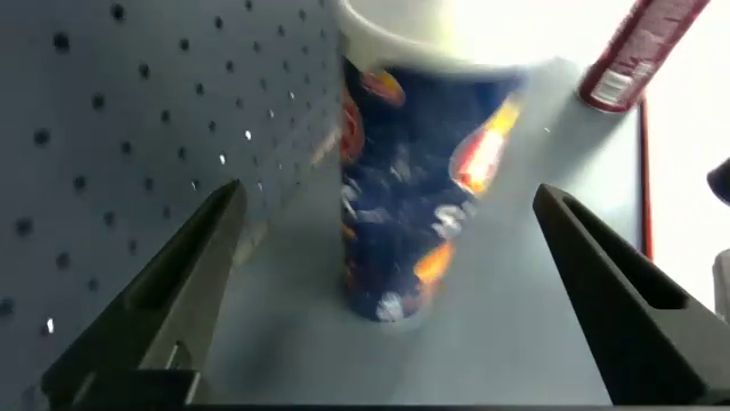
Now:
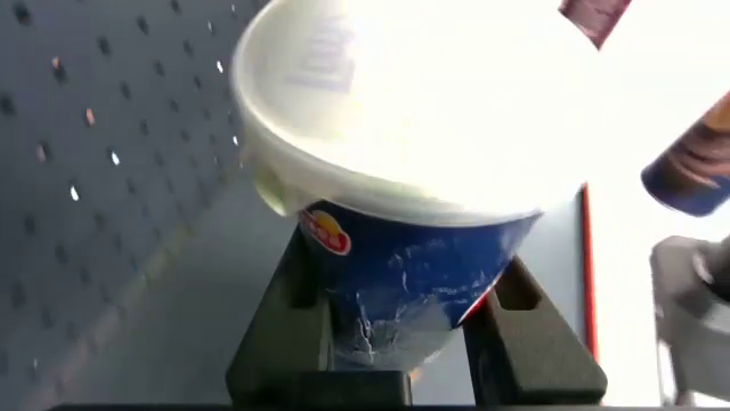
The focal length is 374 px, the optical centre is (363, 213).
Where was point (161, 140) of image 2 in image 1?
[277, 125]
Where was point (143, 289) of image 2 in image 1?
[254, 249]
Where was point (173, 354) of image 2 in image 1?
[282, 302]
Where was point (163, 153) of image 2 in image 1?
[277, 136]
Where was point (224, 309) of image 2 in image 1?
[321, 270]
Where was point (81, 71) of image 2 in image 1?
[238, 65]
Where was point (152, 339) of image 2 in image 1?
[264, 289]
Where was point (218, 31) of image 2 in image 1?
[324, 35]
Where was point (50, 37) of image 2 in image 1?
[226, 39]
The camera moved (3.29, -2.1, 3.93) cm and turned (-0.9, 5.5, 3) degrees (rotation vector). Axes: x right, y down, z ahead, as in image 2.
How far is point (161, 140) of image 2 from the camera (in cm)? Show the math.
Match in image 1: (277, 125)
Lens distortion: small
Corrected for the turn = (277, 125) rotated by (0.9, -5.5, -3) degrees = (233, 122)
Parallax in x = 233 − 161 = 72 px
Pixels from centre = 233 − 363 = -130 px
Depth = (focal length × move right − pixels from centre × move ahead) ÷ parallax = (374 × 3.29 − (-130) × 3.93) ÷ 72 = (1230.46 − (-510.9)) ÷ 72 = 1741.36 ÷ 72 = 24.2 cm
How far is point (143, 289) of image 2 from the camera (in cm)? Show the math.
Match in image 1: (254, 249)
Lens distortion: small
Corrected for the turn = (254, 249) rotated by (0.9, -5.5, -3) degrees = (216, 251)
Parallax in x = 216 − 143 = 73 px
Pixels from centre = 216 − 363 = -147 px
Depth = (focal length × move right − pixels from centre × move ahead) ÷ parallax = (374 × 3.29 − (-147) × 3.93) ÷ 73 = (1230.46 − (-577.71)) ÷ 73 = 1808.17 ÷ 73 = 24.8 cm
